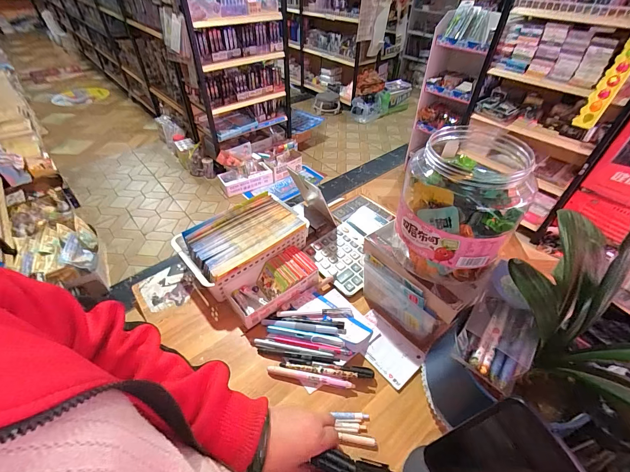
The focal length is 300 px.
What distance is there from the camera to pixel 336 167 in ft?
7.949

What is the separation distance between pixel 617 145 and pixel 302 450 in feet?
6.125

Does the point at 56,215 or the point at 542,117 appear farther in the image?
the point at 56,215

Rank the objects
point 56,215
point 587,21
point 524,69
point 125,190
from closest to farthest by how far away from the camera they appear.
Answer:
point 587,21
point 524,69
point 56,215
point 125,190

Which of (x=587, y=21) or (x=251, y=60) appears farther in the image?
(x=251, y=60)

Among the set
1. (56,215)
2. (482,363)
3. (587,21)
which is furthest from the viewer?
(56,215)

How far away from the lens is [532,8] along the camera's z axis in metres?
1.234

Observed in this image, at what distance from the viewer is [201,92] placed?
205.4 cm

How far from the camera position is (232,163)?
7.348 ft

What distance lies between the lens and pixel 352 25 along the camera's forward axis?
2364 mm

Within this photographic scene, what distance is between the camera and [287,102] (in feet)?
7.687

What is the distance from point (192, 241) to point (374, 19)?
243.2 centimetres

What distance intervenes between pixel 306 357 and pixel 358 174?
203.1 centimetres

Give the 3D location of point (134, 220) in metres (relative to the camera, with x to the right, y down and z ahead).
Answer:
(-1.206, -0.106, 1.993)

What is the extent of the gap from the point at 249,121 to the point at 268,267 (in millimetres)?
1915

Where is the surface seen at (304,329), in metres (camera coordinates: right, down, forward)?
(-0.018, 0.165, 0.523)

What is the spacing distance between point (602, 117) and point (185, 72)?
90.88 inches

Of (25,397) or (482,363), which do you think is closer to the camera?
(25,397)

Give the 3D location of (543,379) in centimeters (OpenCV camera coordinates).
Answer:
(28.4, 17.9, 37.1)

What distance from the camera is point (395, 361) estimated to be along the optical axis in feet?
1.631

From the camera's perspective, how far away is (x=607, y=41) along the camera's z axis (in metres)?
1.163

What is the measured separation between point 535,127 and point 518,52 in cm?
38.8

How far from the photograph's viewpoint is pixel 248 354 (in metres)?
0.508
